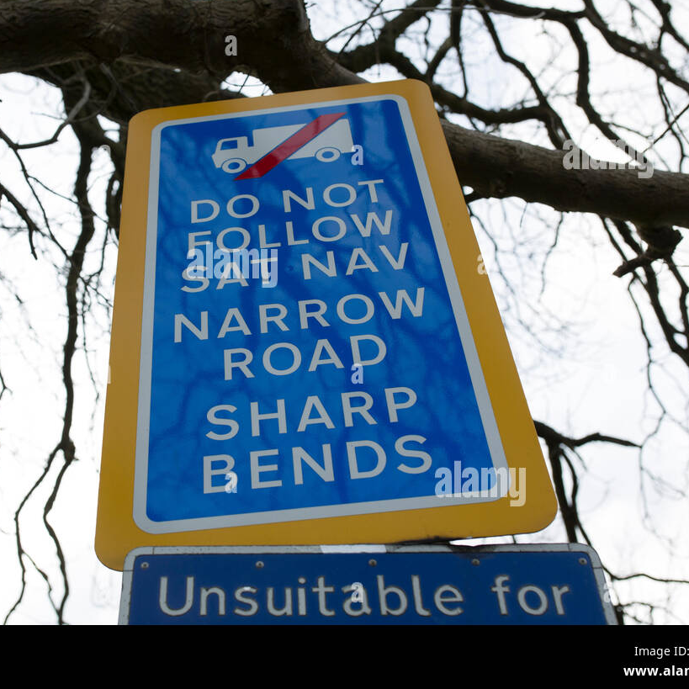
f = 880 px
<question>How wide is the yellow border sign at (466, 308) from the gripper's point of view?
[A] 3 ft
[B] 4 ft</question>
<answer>[A]</answer>
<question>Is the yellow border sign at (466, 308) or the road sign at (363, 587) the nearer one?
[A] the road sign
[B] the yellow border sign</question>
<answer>[A]</answer>
